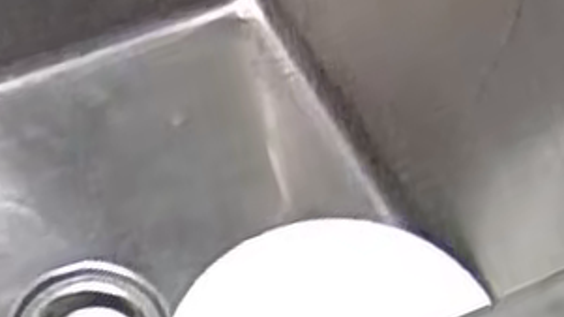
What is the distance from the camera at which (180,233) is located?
0.973 metres

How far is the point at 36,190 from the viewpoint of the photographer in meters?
0.999

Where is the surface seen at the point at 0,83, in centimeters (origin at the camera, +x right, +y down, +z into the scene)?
(-21.9, -5.9, 103.6)

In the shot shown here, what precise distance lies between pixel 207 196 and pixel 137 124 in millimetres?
92

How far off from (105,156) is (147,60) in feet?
0.299

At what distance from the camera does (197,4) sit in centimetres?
108.0

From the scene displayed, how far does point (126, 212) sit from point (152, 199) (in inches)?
0.86

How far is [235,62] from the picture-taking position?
1050mm

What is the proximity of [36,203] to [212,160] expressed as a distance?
13.5 cm

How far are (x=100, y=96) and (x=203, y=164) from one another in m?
0.109

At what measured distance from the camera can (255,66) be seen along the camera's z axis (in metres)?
1.073

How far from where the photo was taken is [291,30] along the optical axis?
1.101 metres

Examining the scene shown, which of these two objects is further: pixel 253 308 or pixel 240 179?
pixel 240 179

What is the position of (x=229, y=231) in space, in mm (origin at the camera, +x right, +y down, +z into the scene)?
(-38, 53, 967)

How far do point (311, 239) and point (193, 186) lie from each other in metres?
0.126

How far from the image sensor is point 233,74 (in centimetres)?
104.0

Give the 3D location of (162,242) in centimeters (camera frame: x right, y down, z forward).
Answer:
(-8.7, 6.1, 97.2)

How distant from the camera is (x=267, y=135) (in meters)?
1.016

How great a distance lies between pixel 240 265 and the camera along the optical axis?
0.901 m
